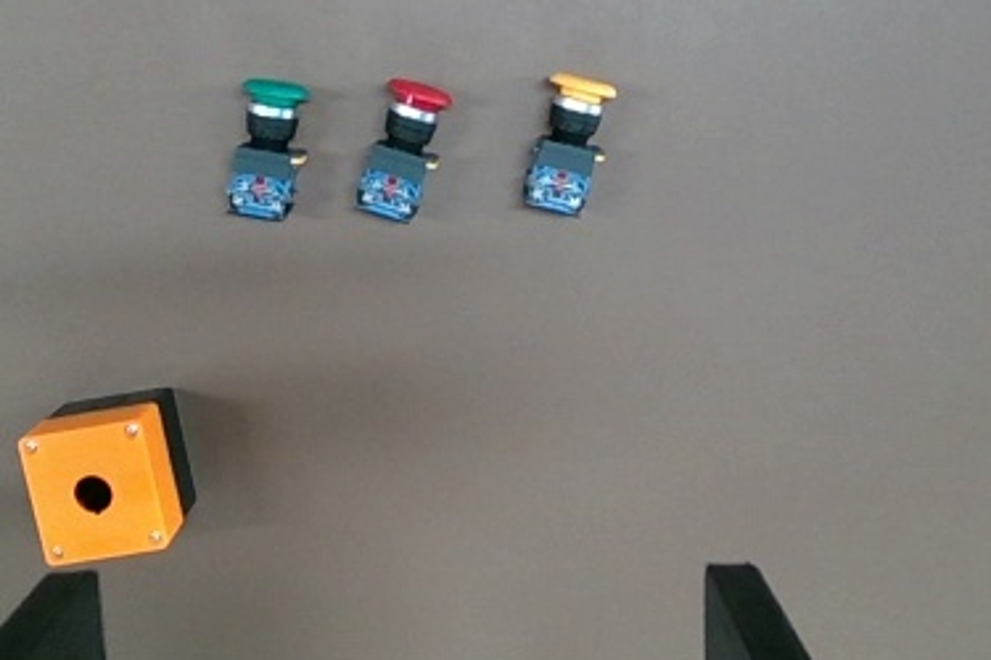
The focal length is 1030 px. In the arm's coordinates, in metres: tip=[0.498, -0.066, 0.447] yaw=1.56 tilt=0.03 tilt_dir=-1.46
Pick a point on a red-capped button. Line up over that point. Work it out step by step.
Red-capped button: at (421, 96)
Spot straight below the gripper: (469, 221)
Offset right in the image ≈ -0.026 m
Offset up in the image ≈ 0.076 m
Image right, in the arm's axes = (cos(yaw), sin(yaw)) = (cos(1.56), sin(1.56)) = (0.011, 1.000)
Image up, in the arm's axes = (-sin(yaw), cos(yaw)) = (-1.000, 0.011)
Move = offset right × image right + offset up × image up = -0.026 × (0.011, 1.000) + 0.076 × (-1.000, 0.011) = (-0.076, -0.025) m
New position = tip + move = (0.498, -0.066) + (-0.076, -0.025) = (0.422, -0.091) m
Distance to move = √((-0.076)² + (-0.025)²) = 0.080 m
Lined up to begin with (within 0.02 m)? 0.080 ≥ 0.02, so no
